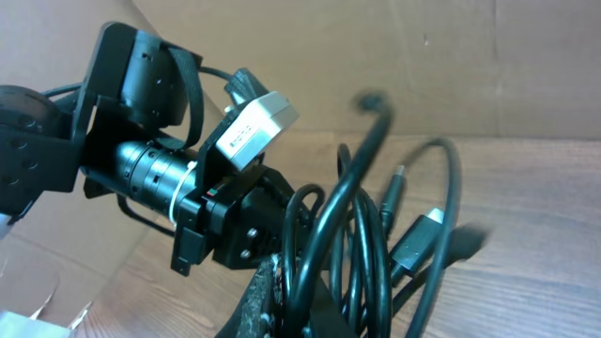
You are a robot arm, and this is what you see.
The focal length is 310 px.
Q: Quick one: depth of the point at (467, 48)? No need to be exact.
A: 48 cm
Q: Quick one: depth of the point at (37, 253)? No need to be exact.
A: 75 cm
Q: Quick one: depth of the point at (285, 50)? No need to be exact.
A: 68 cm
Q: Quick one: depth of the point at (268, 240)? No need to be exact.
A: 23 cm
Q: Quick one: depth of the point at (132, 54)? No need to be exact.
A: 21 cm
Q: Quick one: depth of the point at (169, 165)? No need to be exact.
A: 22 cm
